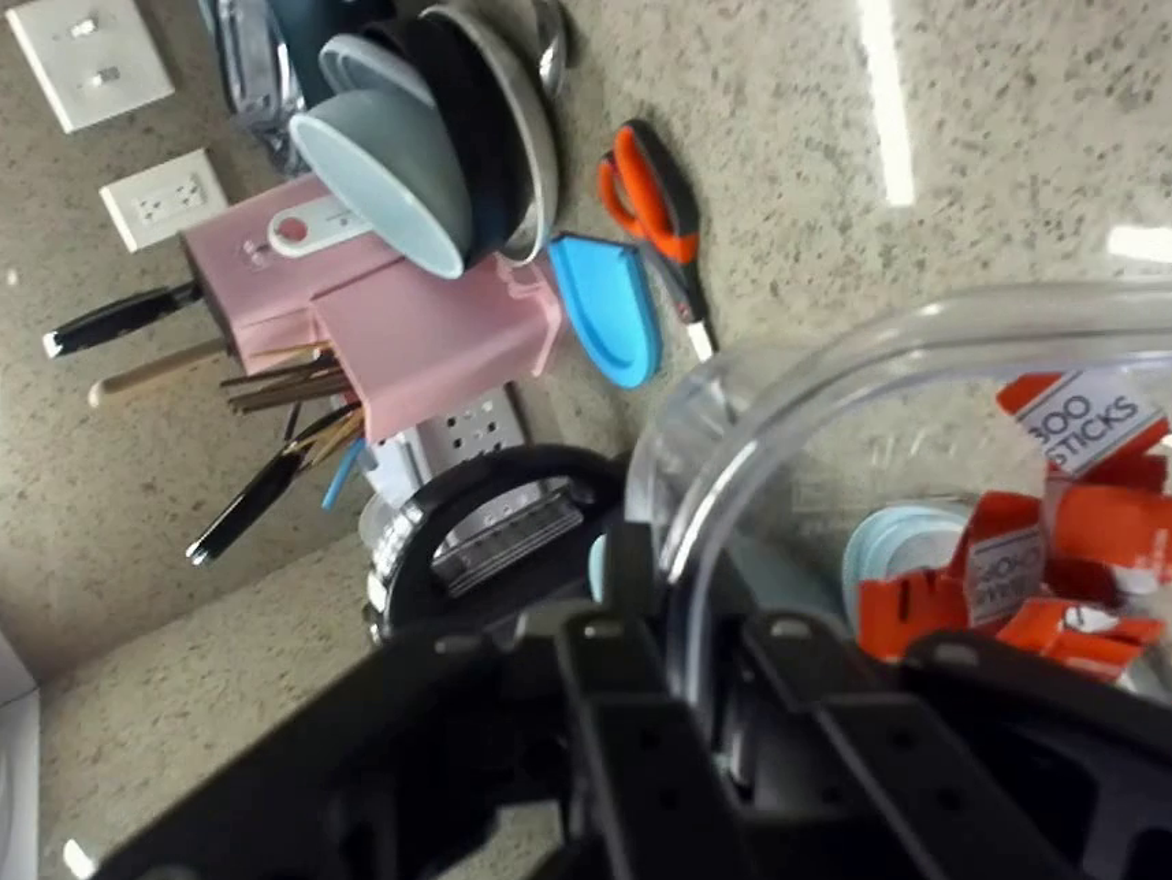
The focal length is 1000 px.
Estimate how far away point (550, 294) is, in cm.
72.9
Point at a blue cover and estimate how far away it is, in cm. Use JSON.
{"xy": [601, 278], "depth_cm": 65.1}
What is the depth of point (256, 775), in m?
0.100
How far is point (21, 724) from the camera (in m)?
1.049
